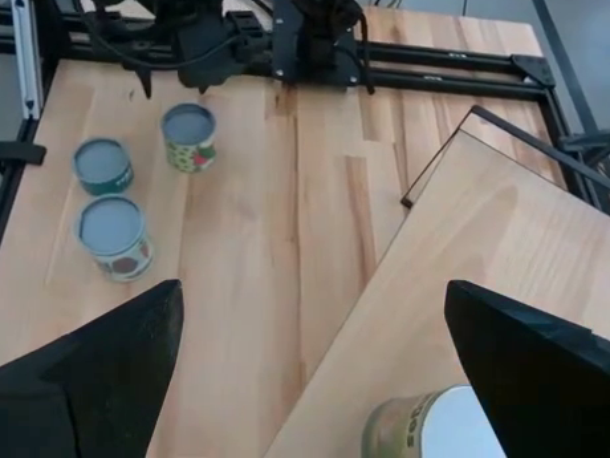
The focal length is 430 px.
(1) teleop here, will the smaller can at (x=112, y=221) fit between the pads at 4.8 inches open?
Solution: yes
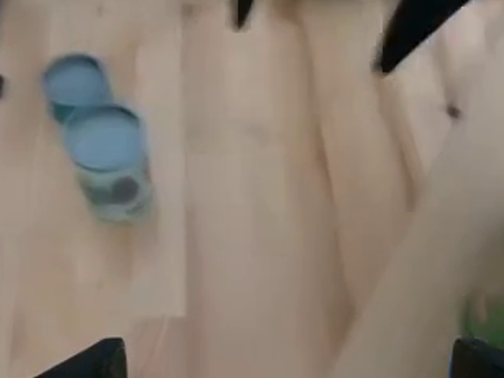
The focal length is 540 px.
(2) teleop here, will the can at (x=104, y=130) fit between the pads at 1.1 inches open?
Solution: no
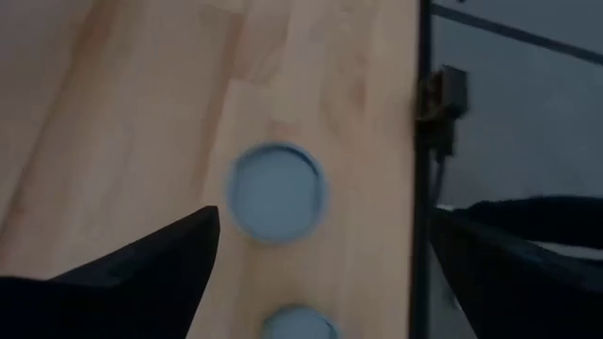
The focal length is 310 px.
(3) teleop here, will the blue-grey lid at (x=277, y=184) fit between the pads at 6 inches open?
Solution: yes
